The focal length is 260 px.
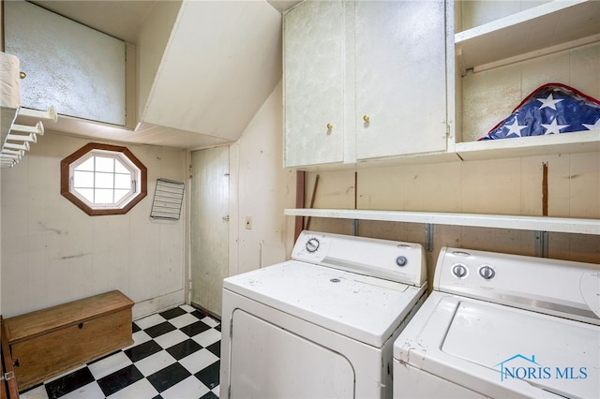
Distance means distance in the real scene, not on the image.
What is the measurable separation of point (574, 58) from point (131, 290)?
12.0 feet

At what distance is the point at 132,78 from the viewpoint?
7.03 feet

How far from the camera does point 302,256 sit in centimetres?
170

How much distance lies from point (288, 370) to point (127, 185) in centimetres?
255

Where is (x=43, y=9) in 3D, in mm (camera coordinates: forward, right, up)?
(1735, -1680, 1244)

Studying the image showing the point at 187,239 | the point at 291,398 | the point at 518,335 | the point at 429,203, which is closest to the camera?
the point at 518,335

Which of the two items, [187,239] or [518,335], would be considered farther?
[187,239]

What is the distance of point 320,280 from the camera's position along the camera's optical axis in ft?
4.43

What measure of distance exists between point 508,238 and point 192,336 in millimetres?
2560

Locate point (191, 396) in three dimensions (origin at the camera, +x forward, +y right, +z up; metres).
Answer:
(1.77, -0.72, -1.32)

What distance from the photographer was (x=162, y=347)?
227 cm

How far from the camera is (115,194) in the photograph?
8.71ft

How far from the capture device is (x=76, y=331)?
1998mm

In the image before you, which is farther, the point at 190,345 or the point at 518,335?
the point at 190,345

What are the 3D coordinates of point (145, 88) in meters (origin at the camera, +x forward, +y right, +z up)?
(1.88, -1.09, 0.79)

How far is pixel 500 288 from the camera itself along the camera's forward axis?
3.53 feet

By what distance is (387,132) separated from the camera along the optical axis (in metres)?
1.30

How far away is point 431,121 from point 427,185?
1.47 ft

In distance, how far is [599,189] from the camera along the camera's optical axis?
109 cm

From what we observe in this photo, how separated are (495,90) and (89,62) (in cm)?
265

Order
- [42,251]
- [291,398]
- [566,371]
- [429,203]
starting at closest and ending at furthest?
[566,371], [291,398], [429,203], [42,251]

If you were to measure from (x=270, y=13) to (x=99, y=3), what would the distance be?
1142 mm

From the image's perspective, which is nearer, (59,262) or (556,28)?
(556,28)
